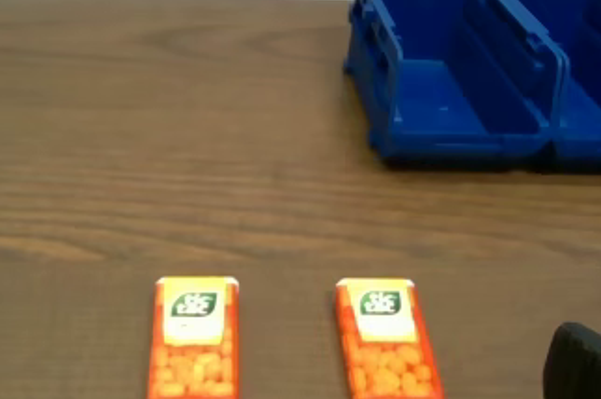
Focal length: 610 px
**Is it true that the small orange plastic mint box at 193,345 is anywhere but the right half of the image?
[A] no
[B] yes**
[B]

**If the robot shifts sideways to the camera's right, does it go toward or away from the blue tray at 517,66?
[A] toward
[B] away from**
[A]

